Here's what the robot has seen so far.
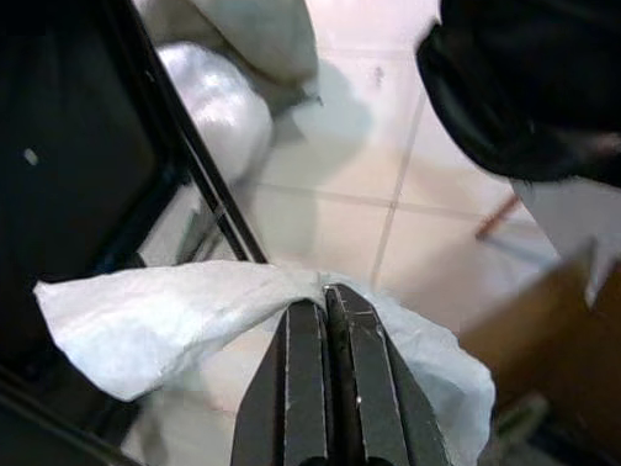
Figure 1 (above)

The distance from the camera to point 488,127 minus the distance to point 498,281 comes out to -330 mm.
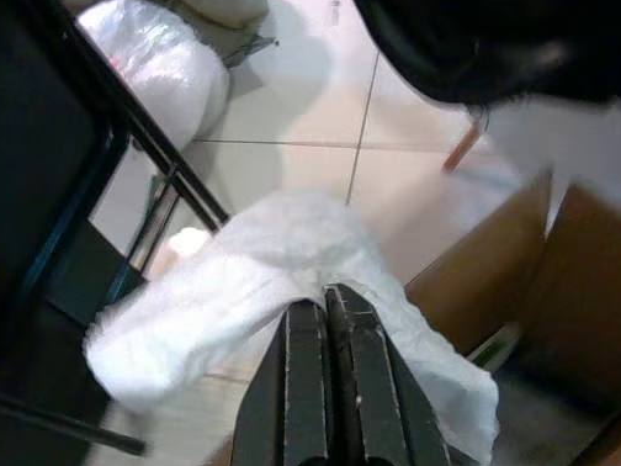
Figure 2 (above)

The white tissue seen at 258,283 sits 110 mm from the camera.
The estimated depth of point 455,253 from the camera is 469 mm.
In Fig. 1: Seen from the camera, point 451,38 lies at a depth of 585 mm.
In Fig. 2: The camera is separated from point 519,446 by 597 mm.
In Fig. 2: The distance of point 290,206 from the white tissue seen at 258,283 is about 31 mm.
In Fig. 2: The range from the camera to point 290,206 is 135 mm.
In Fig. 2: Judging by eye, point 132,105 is 691 mm from the camera.
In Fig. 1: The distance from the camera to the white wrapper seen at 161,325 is 103 mm.
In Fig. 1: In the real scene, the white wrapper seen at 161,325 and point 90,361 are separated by 19 mm, point to point.
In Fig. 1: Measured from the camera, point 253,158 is 1082 mm away.
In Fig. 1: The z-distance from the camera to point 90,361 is 106 mm.
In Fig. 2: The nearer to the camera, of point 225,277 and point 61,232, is point 225,277.
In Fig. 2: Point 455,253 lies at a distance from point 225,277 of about 387 mm.
